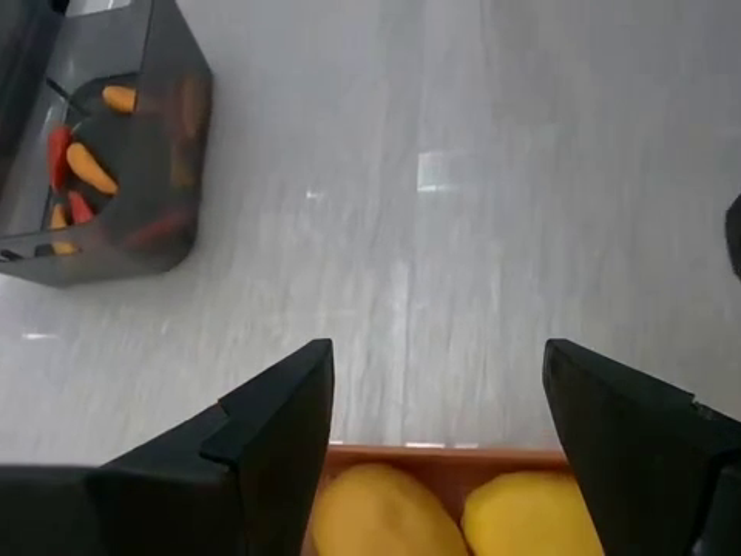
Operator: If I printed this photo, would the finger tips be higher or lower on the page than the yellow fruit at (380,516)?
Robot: higher
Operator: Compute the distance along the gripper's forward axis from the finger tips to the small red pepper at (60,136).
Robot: around 28.2 centimeters
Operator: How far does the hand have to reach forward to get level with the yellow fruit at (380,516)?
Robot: around 6.1 centimeters
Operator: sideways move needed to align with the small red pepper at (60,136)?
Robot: 25.8 centimeters to the left
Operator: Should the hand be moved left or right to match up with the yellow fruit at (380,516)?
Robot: left
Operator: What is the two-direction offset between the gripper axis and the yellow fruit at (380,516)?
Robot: 1.7 centimeters to the left, 10.2 centimeters down
